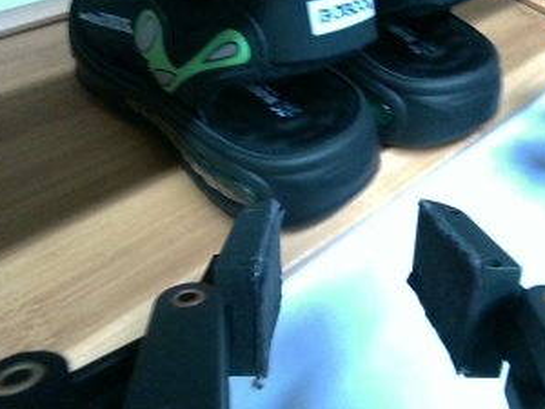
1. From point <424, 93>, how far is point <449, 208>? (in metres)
0.080 metres
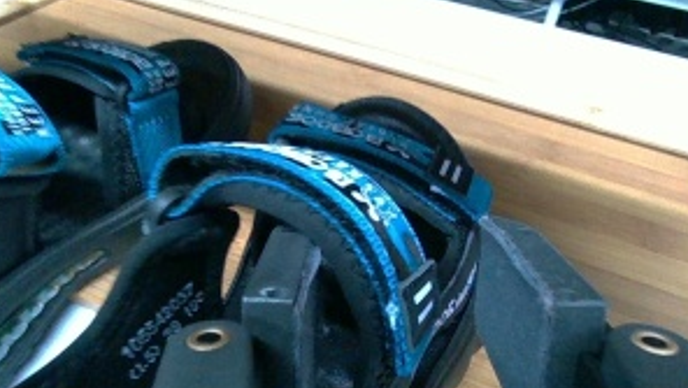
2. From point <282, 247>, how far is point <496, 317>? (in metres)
0.039 metres
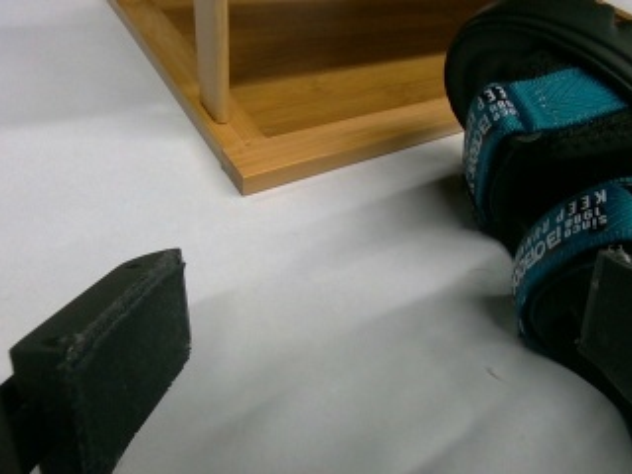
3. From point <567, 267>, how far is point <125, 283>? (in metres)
0.097 metres
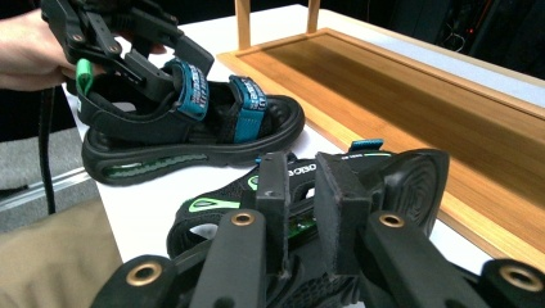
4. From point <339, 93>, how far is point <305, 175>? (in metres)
0.223 metres
